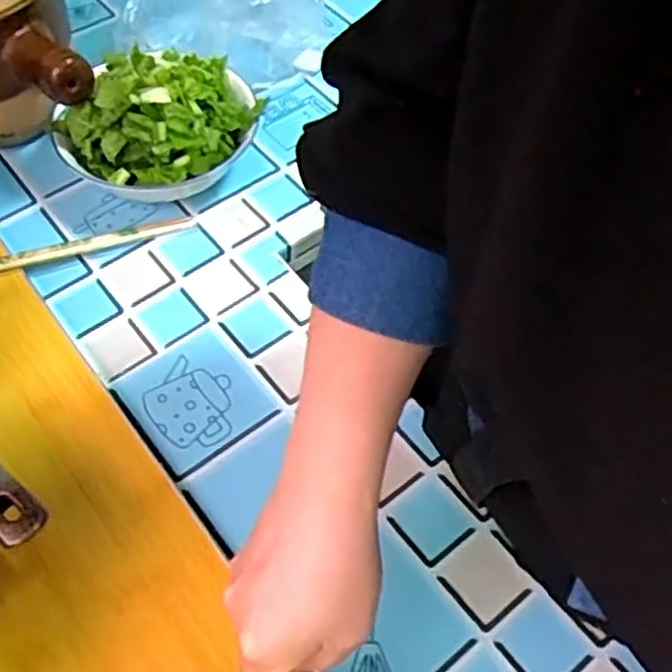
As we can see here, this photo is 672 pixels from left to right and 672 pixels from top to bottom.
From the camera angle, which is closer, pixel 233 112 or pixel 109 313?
pixel 109 313

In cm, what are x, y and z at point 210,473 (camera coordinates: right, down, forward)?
(-9.0, 9.7, 52.7)

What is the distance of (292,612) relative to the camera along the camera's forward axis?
33.3cm

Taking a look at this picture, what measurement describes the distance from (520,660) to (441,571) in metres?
0.068

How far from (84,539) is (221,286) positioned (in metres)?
0.233

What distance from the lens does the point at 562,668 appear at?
47.7 centimetres

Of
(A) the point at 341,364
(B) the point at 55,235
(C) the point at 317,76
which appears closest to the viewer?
(A) the point at 341,364

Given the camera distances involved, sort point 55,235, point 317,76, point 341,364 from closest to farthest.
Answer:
point 341,364 < point 55,235 < point 317,76

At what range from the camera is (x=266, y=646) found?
33.2 centimetres

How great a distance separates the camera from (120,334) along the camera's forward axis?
588 millimetres

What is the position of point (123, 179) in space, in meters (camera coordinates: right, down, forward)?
(-0.179, -0.133, 0.614)

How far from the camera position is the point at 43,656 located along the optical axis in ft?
1.459

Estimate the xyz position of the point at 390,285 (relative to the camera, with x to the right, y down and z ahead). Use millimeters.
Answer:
(23, -22, 325)

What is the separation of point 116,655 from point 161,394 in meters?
0.186

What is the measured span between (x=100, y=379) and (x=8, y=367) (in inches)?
2.72

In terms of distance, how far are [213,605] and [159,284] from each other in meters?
0.272

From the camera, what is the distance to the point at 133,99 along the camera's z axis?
0.594 meters

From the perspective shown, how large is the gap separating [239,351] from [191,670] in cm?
23.3

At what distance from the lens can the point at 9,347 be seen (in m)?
0.560

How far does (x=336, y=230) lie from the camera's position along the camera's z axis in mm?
333

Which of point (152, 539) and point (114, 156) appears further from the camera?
point (114, 156)

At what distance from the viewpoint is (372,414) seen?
340 mm
